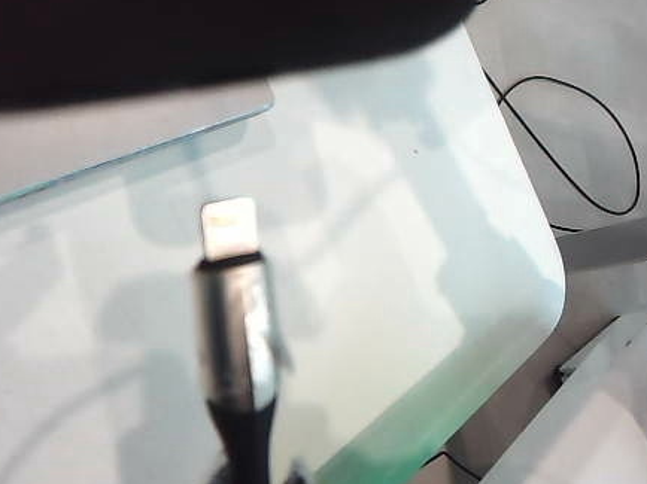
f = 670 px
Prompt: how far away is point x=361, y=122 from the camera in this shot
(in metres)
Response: 0.367

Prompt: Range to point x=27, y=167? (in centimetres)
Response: 23.3

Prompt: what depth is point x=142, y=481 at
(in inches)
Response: 9.9

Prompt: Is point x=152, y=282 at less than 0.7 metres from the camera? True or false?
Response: True.

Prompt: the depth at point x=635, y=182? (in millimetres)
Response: 1761

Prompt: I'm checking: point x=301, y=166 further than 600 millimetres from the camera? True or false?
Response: False.

